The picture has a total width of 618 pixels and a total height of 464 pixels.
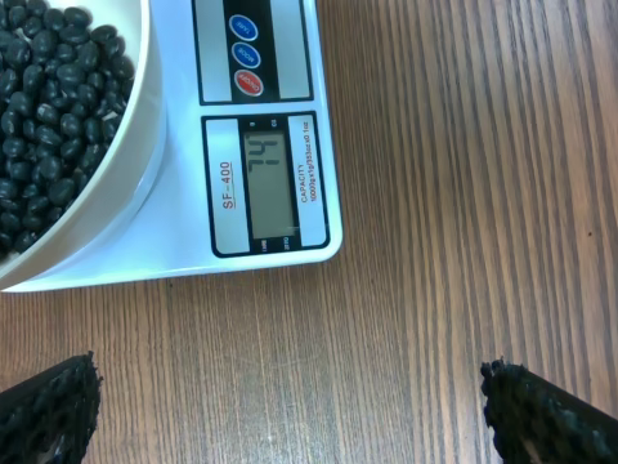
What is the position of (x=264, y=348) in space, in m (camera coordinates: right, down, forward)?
(-0.023, 0.059, 0.213)

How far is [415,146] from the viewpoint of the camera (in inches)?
8.94

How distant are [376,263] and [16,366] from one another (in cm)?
19.0

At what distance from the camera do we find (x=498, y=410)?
96mm

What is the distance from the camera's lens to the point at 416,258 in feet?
0.73

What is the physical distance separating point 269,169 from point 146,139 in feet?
0.25

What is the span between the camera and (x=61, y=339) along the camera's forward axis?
0.21 meters

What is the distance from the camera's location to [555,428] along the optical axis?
0.247 feet

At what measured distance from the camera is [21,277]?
0.12 metres

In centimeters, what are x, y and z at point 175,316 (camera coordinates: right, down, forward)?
(-6.8, 4.3, 21.2)

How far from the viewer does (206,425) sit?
208 millimetres

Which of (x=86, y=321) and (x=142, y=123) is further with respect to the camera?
(x=86, y=321)

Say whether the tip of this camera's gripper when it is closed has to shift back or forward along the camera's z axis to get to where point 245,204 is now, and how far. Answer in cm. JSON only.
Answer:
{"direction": "forward", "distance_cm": 10.4}

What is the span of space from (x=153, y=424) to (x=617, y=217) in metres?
0.27

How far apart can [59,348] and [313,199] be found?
14.8 cm

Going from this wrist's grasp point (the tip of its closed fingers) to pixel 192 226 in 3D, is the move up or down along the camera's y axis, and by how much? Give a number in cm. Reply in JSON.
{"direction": "up", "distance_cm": 3.7}

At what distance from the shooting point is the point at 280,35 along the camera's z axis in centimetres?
21.1

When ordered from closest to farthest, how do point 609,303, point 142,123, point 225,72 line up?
point 142,123
point 225,72
point 609,303

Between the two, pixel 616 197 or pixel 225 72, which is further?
pixel 616 197

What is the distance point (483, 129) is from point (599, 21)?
9.6 cm

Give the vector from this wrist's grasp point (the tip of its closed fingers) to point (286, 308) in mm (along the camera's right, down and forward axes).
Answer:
(-9, 5, 120)

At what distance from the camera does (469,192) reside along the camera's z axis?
0.23 meters

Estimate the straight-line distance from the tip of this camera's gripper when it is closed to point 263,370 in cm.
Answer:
12.4

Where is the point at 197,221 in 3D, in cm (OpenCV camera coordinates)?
(-5.2, -0.5, 19.5)

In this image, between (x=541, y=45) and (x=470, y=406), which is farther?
(x=541, y=45)

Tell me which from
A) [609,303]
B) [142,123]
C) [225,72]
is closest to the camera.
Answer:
[142,123]

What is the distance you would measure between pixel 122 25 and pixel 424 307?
0.20 metres
